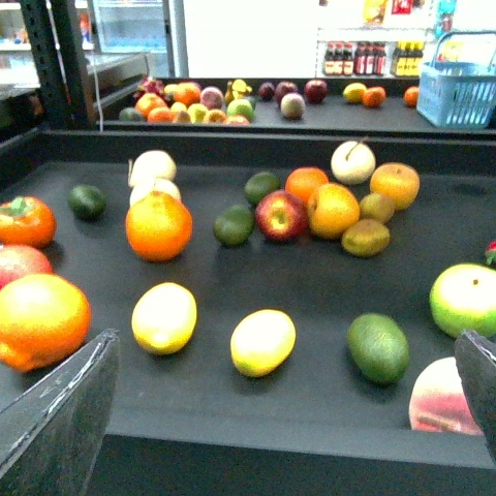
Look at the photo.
Looking at the green avocado, how wide is it?
=> 73 millimetres
Distance of the large orange fruit from the lens?
=> 396 millimetres
How far away does the green avocado sit from the point where this was shot?
=> 404 millimetres
what depth is the green apple at
=> 444 millimetres
